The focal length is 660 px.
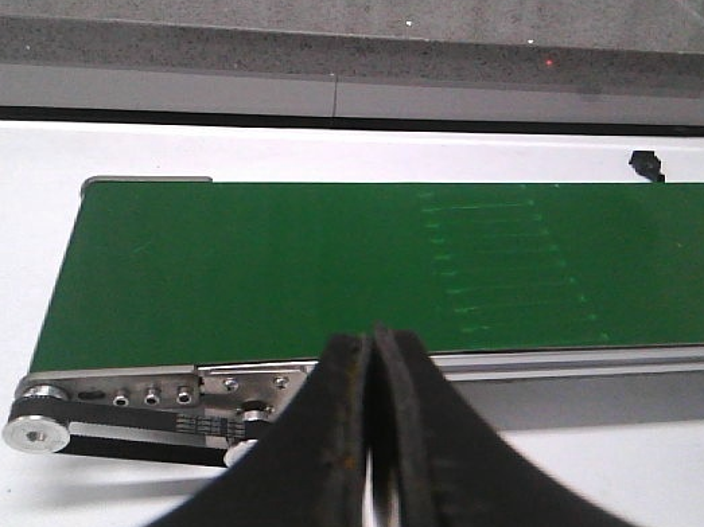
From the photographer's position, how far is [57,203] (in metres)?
0.506

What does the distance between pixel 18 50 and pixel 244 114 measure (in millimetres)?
190

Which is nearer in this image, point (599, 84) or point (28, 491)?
point (28, 491)

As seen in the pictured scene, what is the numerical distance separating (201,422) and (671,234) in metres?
0.316

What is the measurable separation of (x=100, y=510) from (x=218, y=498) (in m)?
0.312

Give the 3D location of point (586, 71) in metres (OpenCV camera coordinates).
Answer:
(0.217, -0.177, 0.600)

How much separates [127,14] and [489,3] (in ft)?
1.119

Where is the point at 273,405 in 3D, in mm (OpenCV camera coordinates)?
(-40, 73, 346)

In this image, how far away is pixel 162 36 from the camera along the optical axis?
54.6 cm

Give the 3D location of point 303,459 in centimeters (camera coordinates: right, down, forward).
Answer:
(-0.5, 2.2, 7.6)

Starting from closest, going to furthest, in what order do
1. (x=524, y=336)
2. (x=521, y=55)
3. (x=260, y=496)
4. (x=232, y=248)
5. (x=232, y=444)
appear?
(x=260, y=496) → (x=232, y=444) → (x=524, y=336) → (x=232, y=248) → (x=521, y=55)

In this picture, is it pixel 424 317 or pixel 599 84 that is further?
pixel 599 84

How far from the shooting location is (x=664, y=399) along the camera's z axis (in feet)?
1.370

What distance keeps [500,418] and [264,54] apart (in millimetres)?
359

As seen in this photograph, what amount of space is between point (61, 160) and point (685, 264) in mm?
475

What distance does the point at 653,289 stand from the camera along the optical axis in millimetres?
392

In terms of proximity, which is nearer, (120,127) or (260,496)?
(260,496)

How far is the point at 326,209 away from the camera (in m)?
0.422

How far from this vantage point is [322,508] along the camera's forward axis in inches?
2.56

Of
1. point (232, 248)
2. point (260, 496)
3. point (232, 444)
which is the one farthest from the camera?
point (232, 248)

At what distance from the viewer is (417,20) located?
59.3 centimetres

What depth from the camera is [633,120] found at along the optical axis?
0.664 meters

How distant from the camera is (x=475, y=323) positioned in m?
0.361
